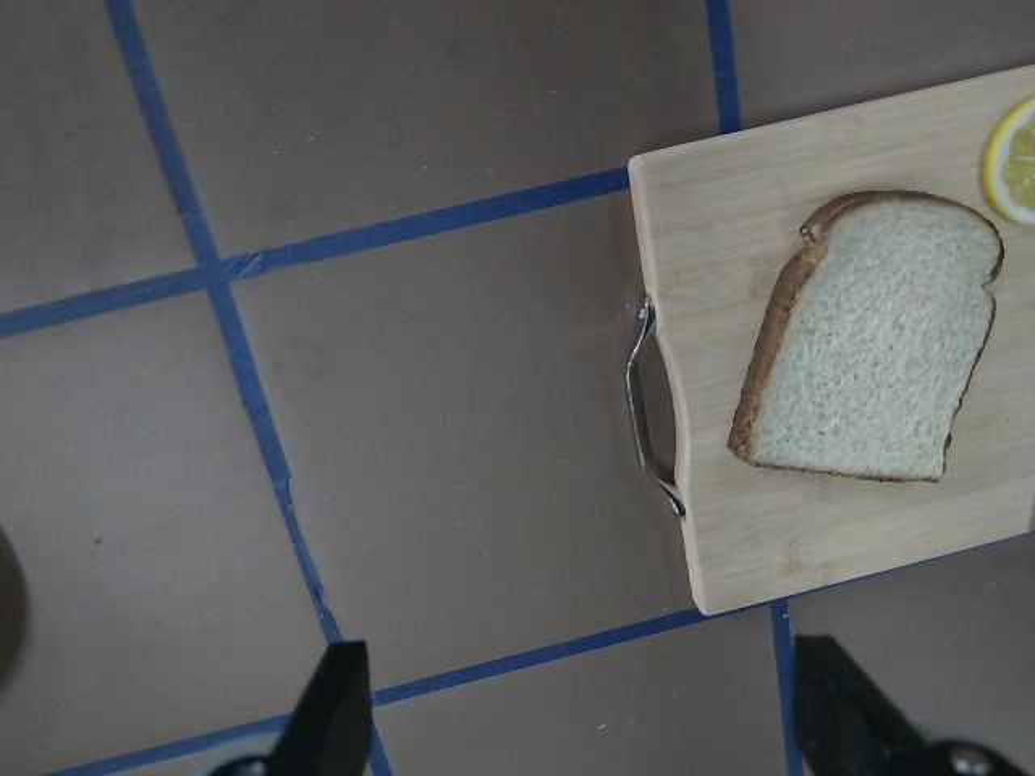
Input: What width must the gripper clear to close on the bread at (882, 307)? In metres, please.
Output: 0.104 m
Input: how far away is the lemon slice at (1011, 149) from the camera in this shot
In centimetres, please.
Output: 33.0 cm
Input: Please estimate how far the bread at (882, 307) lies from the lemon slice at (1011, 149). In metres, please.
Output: 0.088 m
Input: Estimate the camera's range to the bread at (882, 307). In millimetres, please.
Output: 339 mm
